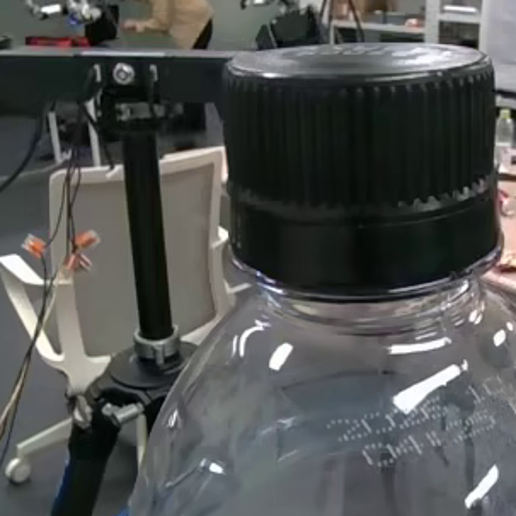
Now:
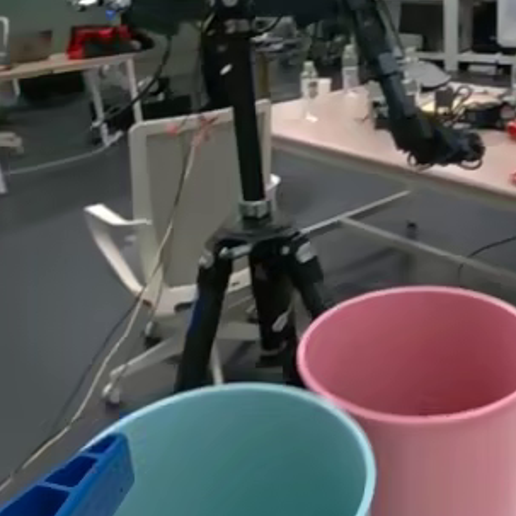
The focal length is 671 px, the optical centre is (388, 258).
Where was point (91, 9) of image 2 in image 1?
[53, 18]
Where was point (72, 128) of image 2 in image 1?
[24, 141]
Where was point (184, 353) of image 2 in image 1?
out of view
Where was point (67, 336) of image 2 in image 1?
out of view
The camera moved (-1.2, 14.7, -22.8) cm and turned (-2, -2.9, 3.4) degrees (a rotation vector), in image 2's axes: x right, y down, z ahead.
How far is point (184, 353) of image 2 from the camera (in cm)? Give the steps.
Match in image 1: out of view, so can't triangulate
Depth ≈ 92.4 cm
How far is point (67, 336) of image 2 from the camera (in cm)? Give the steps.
Match in image 1: out of view, so can't triangulate
Depth ≈ 259.2 cm
